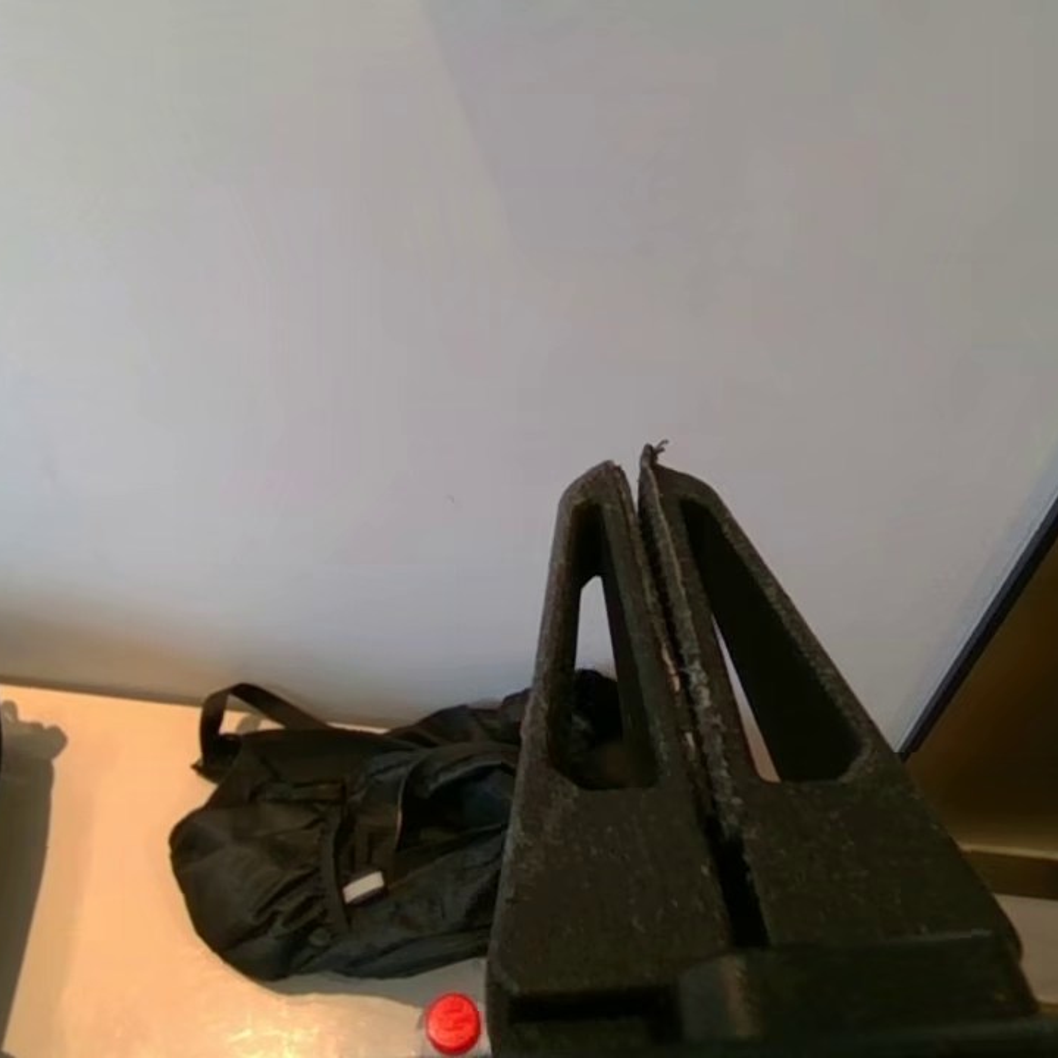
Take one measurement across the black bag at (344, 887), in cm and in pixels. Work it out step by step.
Physical size: about 21.6 cm
Edge pixels: (342, 972), (349, 730)
Size in the image = sqrt((349 - 342)^2 + (972 - 730)^2) = 242 px
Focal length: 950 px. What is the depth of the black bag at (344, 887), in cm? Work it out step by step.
Depth = focal length * physical size / size in the image = 950 * 21.6 / 242 = 84.8 cm
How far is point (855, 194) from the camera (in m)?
0.503
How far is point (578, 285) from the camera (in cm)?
56.7
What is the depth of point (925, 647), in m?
0.793
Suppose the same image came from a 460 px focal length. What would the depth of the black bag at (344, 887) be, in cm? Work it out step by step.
Depth = focal length * physical size / size in the image = 460 * 21.6 / 242 = 41.1 cm
